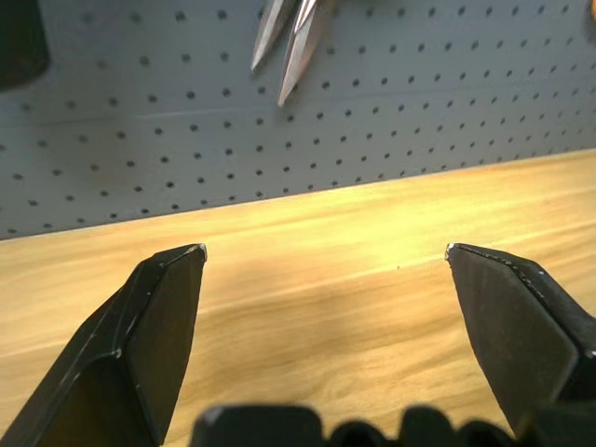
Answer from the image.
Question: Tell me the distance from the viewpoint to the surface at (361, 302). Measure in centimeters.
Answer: 26.5

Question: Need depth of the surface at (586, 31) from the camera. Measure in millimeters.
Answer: 300

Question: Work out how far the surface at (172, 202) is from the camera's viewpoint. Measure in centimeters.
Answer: 30.6

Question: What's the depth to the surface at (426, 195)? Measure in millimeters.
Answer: 352

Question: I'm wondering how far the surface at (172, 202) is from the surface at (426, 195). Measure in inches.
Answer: 9.2

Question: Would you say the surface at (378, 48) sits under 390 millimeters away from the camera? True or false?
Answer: true

